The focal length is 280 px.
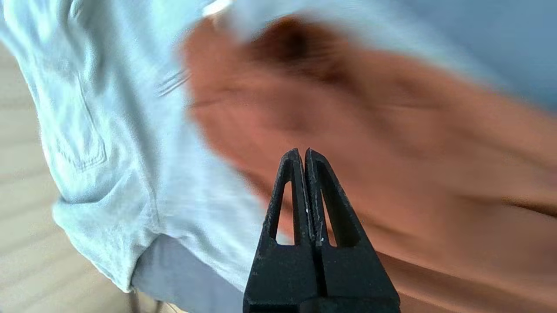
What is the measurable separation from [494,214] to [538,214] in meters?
0.023

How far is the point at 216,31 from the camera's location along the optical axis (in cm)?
24.7

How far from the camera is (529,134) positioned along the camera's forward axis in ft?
0.590

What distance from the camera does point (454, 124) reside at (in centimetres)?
20.0

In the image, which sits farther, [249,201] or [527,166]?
[249,201]

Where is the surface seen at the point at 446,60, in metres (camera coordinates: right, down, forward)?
(0.117, -0.068, 0.194)

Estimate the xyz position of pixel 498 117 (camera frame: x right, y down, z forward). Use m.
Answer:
(0.145, -0.027, 0.184)

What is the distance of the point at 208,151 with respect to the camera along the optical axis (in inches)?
11.92

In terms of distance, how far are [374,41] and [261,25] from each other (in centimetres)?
9.7

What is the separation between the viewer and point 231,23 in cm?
24.8

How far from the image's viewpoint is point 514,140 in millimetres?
185

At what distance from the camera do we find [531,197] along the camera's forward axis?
0.620 ft

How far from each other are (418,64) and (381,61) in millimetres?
25

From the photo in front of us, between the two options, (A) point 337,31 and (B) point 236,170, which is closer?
(A) point 337,31

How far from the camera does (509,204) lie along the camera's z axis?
19.7 centimetres

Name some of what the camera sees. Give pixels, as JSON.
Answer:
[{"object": "denim shorts", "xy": [109, 130]}, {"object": "brown shorts", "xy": [391, 130]}]

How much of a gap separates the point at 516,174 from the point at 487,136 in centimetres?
3.3

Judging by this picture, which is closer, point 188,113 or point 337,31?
point 337,31
